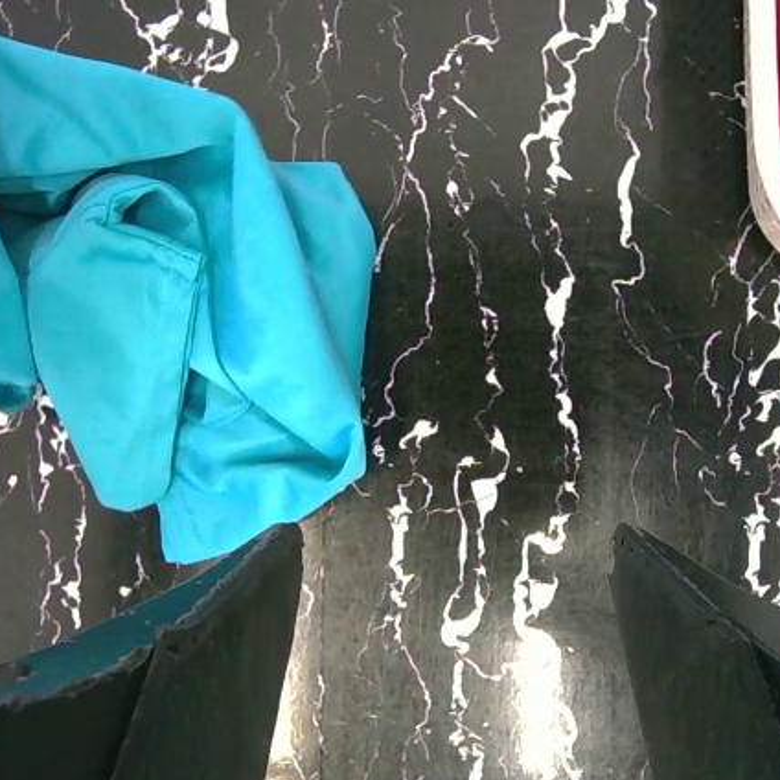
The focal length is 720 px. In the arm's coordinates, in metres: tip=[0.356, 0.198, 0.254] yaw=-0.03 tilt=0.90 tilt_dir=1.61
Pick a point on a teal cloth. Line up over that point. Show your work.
Teal cloth: at (116, 252)
Spot straight below the gripper: (498, 497)
Gap right in the image ≈ -0.171 m
Gap up in the image ≈ 0.117 m
Image right, in the arm's axes = (cos(yaw), sin(yaw)) = (cos(-0.03), sin(-0.03)) = (1.000, -0.030)
Image up, in the arm's axes = (-sin(yaw), cos(yaw)) = (0.030, 1.000)
Move = gap right * image right + gap up * image up = -0.171 * (1.000, -0.030) + 0.117 * (0.030, 1.000) = (-0.167, 0.122) m
Target = tip + move = (0.356, 0.198) + (-0.167, 0.122) = (0.189, 0.320) m
Distance to move = sqrt((-0.167)^2 + 0.122^2) = 0.207 m
Lined up before the move (within 0.02 m)? 0.207 >= 0.02, so no
